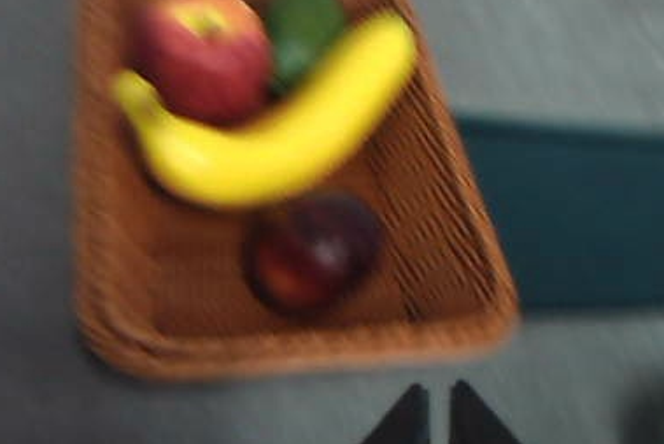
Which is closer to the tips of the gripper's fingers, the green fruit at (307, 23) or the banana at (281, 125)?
The banana
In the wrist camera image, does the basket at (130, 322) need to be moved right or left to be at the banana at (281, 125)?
Right
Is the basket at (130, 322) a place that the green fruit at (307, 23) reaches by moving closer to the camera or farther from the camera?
Closer
